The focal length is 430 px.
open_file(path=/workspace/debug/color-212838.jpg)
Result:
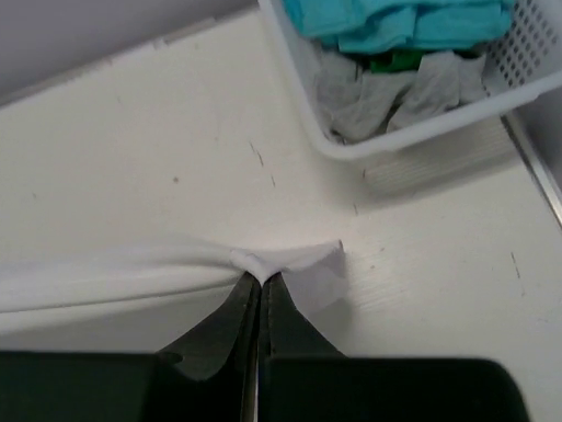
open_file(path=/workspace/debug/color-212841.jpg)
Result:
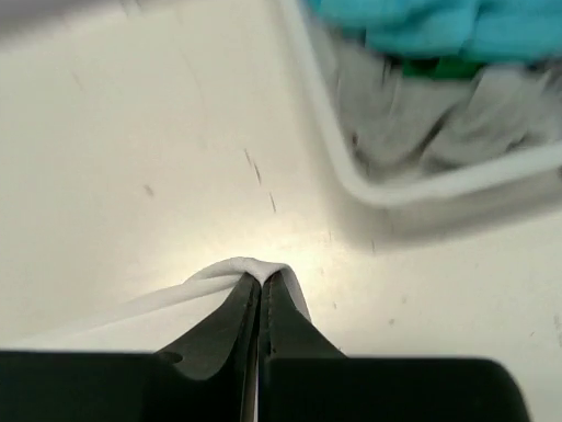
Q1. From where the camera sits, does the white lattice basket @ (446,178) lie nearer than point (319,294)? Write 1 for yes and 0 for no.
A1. 1

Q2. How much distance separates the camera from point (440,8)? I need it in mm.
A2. 353 mm

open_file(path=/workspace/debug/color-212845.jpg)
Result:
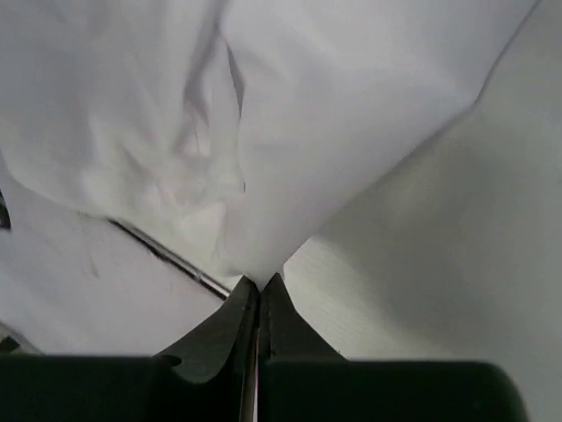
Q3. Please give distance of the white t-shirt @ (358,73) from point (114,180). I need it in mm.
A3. 165 mm

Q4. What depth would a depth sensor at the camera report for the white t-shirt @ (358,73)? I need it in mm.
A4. 142 mm

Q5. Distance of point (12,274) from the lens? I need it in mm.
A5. 489 mm

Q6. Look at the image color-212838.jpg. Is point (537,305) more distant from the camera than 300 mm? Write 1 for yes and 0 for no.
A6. 1

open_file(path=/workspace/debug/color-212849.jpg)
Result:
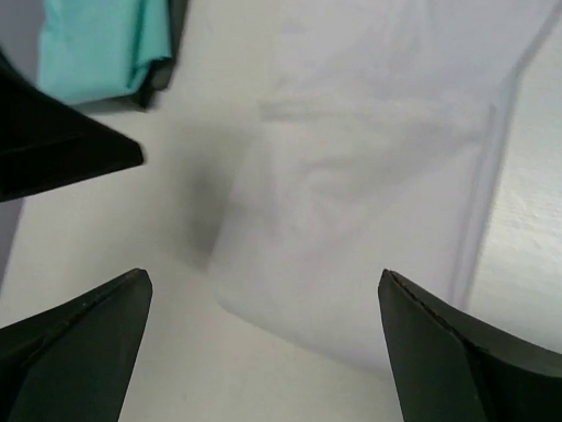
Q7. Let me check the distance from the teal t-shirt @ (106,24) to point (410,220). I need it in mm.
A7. 422 mm

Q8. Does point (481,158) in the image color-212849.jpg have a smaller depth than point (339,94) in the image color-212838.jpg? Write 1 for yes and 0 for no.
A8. 1

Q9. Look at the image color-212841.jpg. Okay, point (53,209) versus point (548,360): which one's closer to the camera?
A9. point (548,360)

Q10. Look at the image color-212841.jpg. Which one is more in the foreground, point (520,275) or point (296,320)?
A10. point (296,320)

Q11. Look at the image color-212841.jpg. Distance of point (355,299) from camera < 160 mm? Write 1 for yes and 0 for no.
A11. 0

